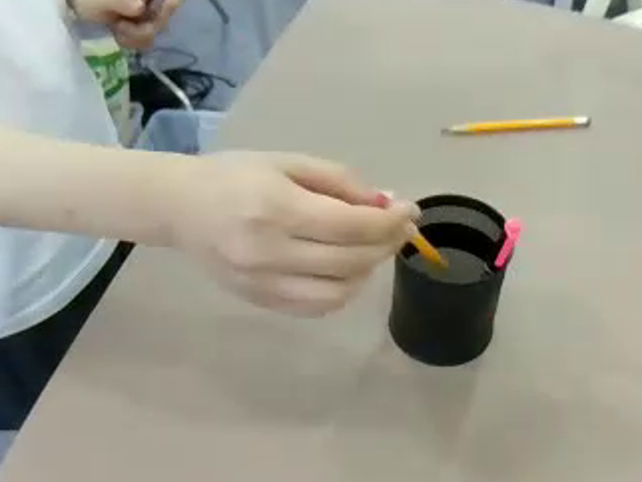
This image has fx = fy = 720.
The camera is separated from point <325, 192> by 41.1 cm.
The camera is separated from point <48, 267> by 73.1 cm.
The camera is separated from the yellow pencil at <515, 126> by 71.5 cm.
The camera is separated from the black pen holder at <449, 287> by 46.6 cm.
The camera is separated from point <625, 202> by 64.3 cm.
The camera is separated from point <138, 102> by 220.4 cm.
